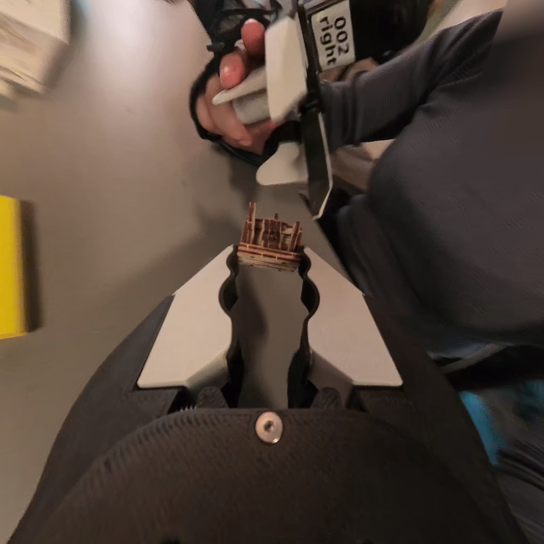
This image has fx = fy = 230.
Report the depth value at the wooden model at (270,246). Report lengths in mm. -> 127 mm.
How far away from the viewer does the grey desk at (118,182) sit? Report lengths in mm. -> 171 mm.
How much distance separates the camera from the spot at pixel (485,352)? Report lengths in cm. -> 38.7 cm.
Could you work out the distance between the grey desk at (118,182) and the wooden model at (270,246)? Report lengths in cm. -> 13.3 cm.
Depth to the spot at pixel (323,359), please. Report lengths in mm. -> 69 mm.
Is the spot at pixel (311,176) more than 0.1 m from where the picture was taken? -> Yes.
